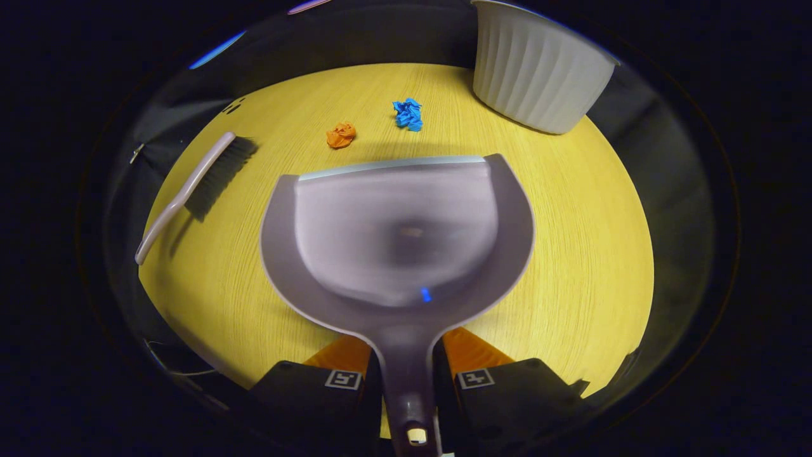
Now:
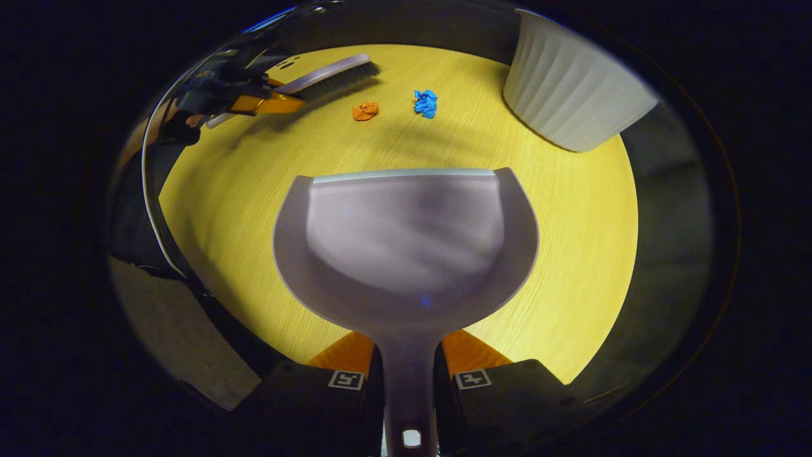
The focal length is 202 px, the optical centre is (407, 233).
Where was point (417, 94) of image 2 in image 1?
[397, 105]
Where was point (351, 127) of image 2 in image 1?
[330, 158]
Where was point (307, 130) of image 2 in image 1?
[277, 171]
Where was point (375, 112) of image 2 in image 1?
[353, 134]
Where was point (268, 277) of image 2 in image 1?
hidden
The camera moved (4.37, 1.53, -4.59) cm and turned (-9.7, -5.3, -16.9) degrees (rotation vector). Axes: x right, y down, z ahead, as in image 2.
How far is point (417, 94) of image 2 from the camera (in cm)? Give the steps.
Match in image 1: (397, 105)
Lens distortion: too large to triangulate
Estimated depth: about 20.3 cm
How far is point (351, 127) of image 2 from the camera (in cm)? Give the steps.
Match in image 1: (330, 158)
Lens distortion: too large to triangulate
Estimated depth: about 23.2 cm
